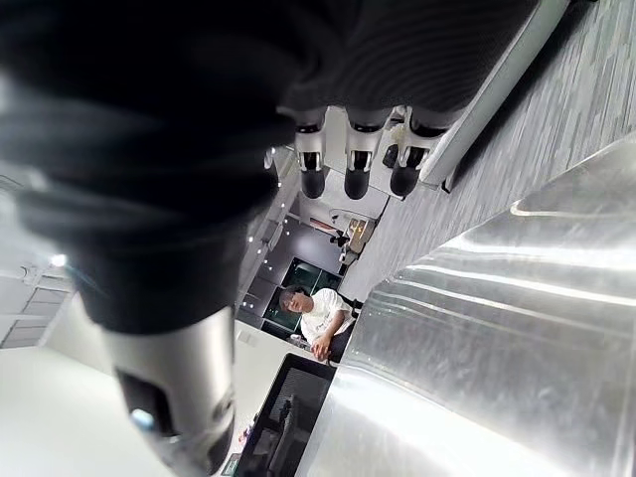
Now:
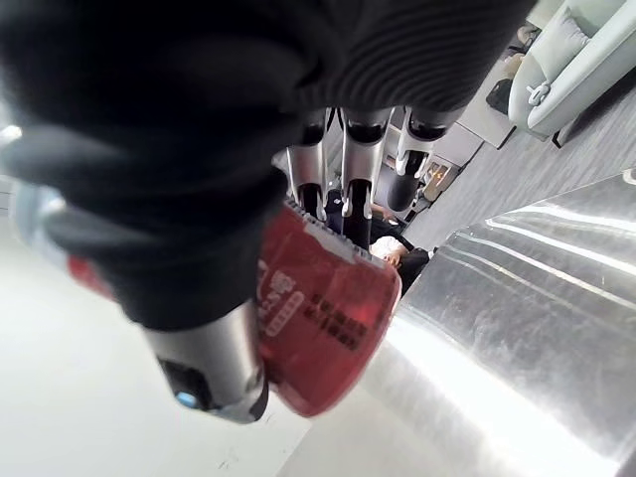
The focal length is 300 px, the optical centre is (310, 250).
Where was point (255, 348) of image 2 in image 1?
on the gripper
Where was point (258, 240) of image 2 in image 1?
on the gripper
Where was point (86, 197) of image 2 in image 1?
on the gripper
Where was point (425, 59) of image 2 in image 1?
on the gripper
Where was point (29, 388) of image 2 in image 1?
out of view
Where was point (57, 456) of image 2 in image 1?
out of view
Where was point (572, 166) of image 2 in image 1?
[463, 207]
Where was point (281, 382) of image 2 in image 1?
moved
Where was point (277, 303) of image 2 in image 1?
out of view
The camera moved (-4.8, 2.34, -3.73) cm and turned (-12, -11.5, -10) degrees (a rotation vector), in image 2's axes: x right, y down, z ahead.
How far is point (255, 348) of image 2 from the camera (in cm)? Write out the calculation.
Same point in image 1: it moves with the camera, so can't triangulate
Estimated depth: about 8.1 cm
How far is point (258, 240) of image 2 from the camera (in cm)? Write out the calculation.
Same point in image 1: it moves with the camera, so can't triangulate
Estimated depth: about 6.6 cm
